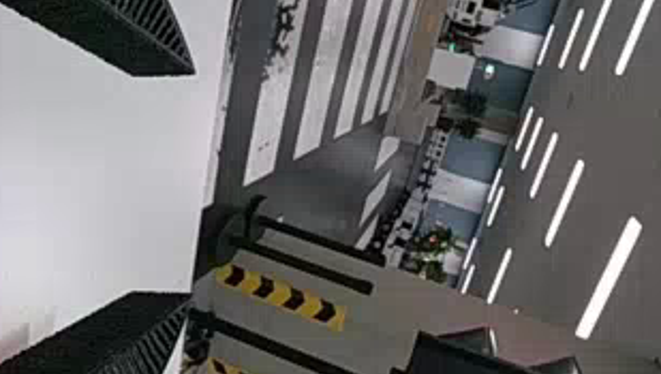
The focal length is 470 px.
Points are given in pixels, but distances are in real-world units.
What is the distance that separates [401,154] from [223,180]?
7593mm

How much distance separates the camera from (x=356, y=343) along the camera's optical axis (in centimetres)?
258.4

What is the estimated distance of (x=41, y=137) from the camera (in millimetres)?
417

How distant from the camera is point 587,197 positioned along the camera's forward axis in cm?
522.5

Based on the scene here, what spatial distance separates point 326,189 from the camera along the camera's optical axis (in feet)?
15.135

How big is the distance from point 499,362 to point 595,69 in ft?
21.536

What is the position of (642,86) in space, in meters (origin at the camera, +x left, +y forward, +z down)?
(-3.223, 4.593, -1.039)

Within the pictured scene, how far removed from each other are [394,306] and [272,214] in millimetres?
1113

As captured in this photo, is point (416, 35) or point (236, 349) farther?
point (416, 35)

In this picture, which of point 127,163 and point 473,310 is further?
point 473,310

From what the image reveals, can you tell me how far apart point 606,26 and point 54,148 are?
8.297 meters

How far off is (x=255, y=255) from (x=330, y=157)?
172.0cm

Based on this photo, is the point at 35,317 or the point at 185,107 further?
the point at 185,107

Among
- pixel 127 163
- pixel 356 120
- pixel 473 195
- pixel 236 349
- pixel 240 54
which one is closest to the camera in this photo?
pixel 127 163

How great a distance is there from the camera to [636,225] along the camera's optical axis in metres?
3.711

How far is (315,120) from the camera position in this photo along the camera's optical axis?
357.5cm

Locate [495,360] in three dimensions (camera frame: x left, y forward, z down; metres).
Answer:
(-0.615, 1.700, 0.648)

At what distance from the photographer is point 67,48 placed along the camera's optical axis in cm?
41.2

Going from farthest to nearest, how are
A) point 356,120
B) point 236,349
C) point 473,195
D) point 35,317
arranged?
point 473,195 > point 356,120 > point 236,349 > point 35,317

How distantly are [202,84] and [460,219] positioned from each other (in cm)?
1427.8

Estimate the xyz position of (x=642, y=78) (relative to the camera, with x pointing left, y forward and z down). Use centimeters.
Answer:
(-327.6, 466.6, -114.6)

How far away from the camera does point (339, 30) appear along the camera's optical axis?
3423 mm

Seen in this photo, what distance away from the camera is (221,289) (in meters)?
2.797
